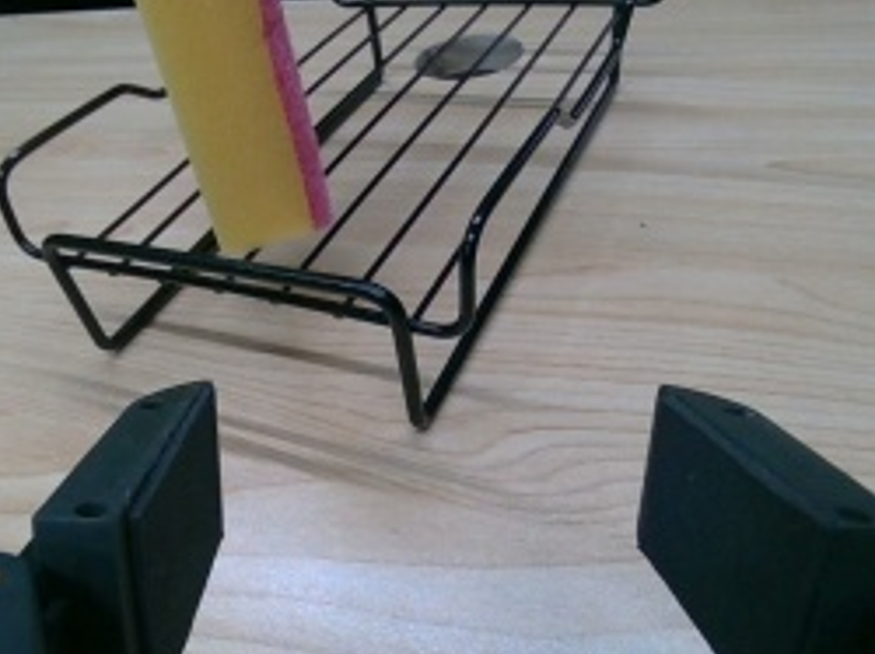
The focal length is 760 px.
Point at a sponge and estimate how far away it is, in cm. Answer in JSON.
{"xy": [218, 33], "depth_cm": 16.1}
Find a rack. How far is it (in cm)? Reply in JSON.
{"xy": [460, 89], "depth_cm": 32.4}
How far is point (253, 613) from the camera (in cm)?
16.6
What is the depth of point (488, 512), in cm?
17.3
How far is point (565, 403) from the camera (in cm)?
19.1
